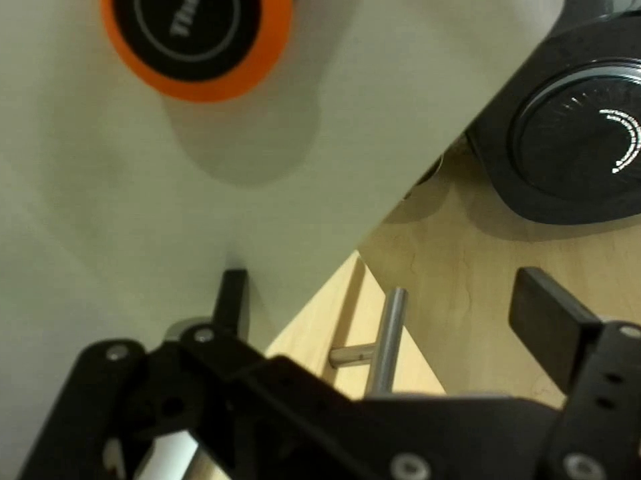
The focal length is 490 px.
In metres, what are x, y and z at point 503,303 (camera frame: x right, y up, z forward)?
(0.214, -0.075, 0.590)

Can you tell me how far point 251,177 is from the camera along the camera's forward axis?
141mm

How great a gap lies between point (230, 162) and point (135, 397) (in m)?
0.068

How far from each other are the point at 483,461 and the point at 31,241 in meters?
0.133

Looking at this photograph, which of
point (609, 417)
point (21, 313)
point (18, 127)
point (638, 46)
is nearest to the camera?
point (609, 417)

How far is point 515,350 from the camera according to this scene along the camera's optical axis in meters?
0.532

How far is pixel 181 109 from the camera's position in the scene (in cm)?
13.0

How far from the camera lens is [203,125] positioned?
132 millimetres

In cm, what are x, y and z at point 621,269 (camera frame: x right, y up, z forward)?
(32.3, -3.2, 54.6)

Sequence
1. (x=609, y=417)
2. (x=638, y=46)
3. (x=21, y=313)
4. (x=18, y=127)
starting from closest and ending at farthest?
(x=609, y=417) → (x=18, y=127) → (x=21, y=313) → (x=638, y=46)

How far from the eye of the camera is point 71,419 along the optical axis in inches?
3.33

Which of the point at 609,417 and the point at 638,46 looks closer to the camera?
the point at 609,417

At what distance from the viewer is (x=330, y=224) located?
0.491ft

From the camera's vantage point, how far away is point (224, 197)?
143 mm

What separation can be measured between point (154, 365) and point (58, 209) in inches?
2.45

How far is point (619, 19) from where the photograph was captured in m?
0.448

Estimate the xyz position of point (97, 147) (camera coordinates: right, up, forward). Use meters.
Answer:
(-0.062, 0.026, 0.132)

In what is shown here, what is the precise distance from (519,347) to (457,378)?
0.073 m

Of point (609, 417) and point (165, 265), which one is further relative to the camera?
point (165, 265)

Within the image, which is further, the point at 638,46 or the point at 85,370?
the point at 638,46

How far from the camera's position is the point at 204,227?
147 mm

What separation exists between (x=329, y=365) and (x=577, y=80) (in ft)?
1.287
